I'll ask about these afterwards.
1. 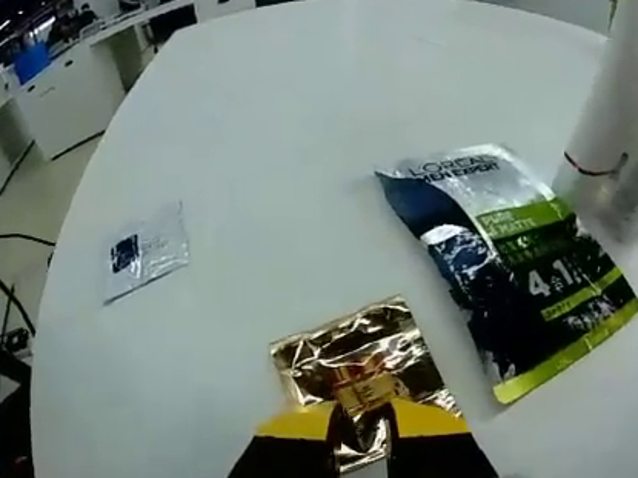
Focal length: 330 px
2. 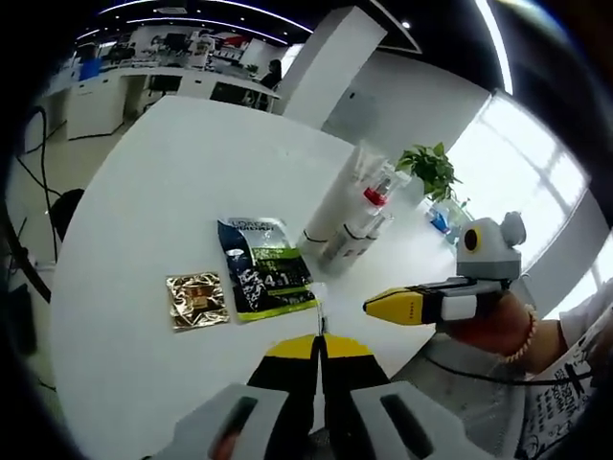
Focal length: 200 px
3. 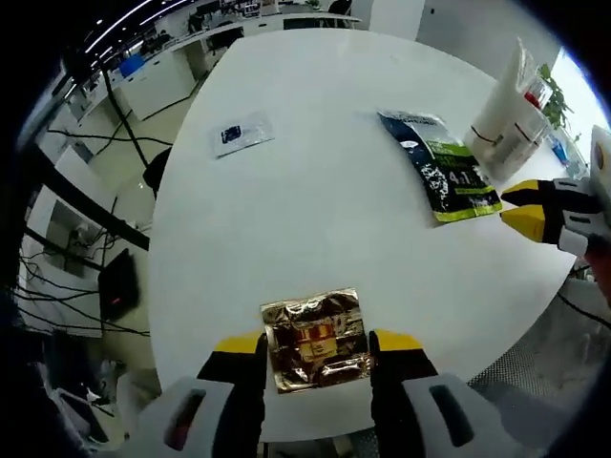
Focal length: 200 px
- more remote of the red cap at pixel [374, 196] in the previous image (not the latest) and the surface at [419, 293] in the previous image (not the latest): the red cap at pixel [374, 196] in the previous image (not the latest)
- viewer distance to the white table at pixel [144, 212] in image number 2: 20.6 centimeters
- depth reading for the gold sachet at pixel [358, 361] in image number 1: 12.8 centimeters
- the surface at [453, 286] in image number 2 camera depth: 16.0 centimeters
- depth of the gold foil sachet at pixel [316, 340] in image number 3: 12.0 centimeters
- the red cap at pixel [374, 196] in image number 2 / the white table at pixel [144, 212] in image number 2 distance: 33.1 centimeters
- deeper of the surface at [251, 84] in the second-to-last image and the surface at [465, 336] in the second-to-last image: the surface at [251, 84] in the second-to-last image
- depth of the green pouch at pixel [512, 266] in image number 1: 14.3 centimeters
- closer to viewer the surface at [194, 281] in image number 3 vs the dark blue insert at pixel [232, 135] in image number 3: the surface at [194, 281] in image number 3
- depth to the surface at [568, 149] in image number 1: 15.5 centimeters
